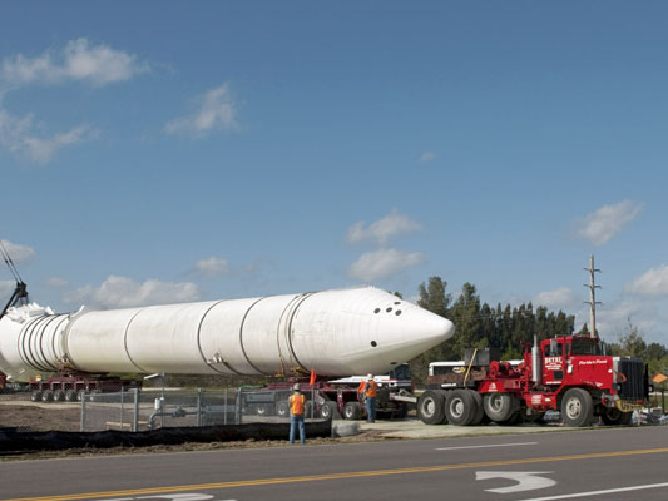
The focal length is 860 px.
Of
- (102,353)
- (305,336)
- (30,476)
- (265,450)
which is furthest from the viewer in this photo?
(102,353)

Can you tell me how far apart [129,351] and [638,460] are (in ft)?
98.4

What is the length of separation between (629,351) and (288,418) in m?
40.5

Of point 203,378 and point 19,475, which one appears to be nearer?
point 19,475

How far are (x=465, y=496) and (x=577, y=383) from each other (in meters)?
16.6

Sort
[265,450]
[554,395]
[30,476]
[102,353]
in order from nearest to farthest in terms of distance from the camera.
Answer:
[30,476] → [265,450] → [554,395] → [102,353]

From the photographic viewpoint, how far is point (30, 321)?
52075 mm

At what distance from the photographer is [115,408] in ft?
87.8

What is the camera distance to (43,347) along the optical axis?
48.6 meters

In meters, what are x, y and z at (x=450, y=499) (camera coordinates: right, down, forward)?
(1.42, 3.03, 10.41)

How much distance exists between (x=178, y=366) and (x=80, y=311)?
1138cm

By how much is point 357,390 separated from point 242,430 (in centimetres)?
963

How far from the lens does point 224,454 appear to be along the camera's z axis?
18.5 m

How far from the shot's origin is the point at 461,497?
10.5 metres

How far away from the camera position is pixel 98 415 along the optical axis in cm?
2709

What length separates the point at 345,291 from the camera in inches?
1283

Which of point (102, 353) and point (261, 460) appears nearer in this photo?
point (261, 460)

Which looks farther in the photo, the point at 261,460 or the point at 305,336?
the point at 305,336

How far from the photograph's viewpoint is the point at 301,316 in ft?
106

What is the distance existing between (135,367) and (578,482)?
32902mm

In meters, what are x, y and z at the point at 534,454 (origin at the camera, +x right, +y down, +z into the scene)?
(3.91, 3.98, 16.59)

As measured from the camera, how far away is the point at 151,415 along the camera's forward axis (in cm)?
2547

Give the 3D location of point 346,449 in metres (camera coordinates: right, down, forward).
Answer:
(0.29, 4.46, 19.35)
